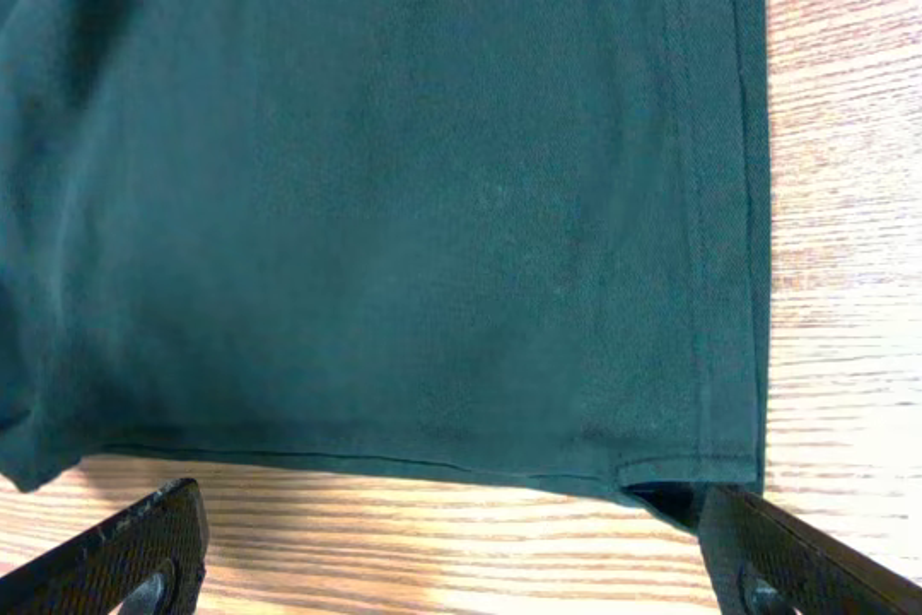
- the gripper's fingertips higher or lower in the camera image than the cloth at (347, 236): Lower.
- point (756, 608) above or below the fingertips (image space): Below.
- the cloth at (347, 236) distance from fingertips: 6.5 inches.
